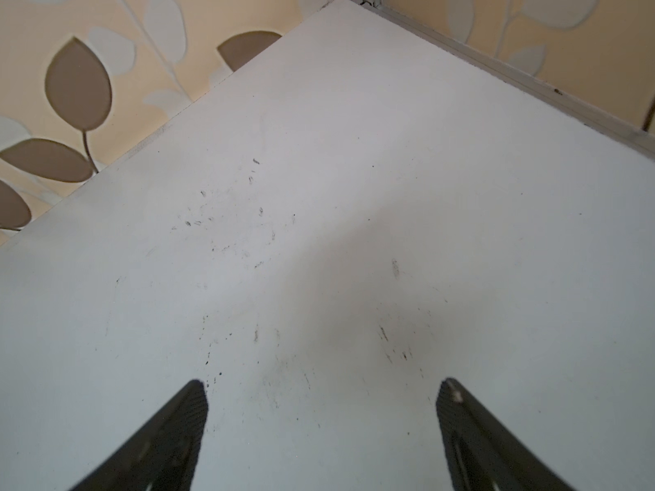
i need the depth for the spot at pixel (485, 272) Answer: roughly 19.1 cm
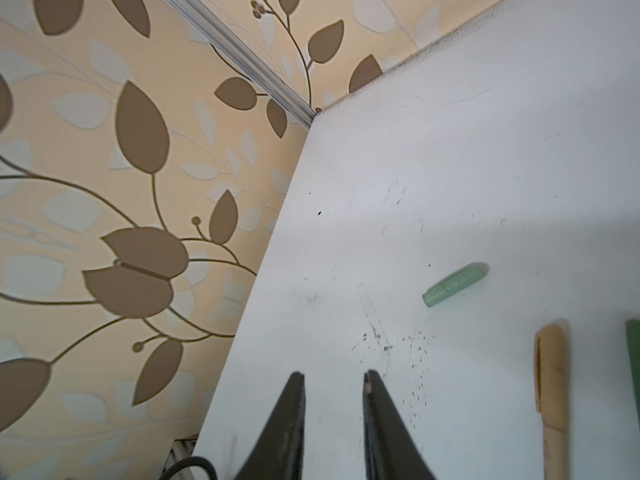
i need the depth for the spot at pixel (100, 434) Answer: roughly 45.6 cm
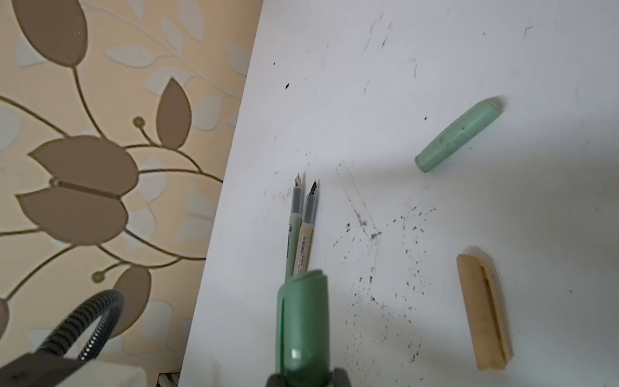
i need the depth for the spot at pixel (245, 264) Answer: roughly 41.7 cm
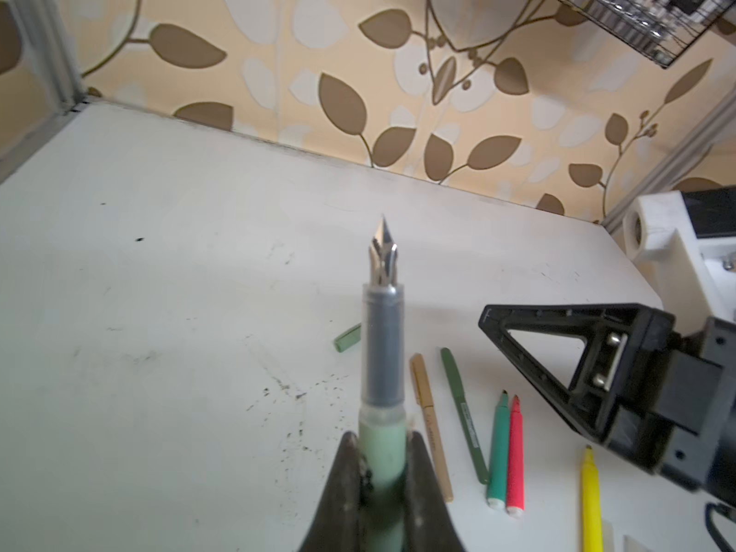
i need the depth for the spot at pixel (684, 26) Answer: roughly 35.7 cm
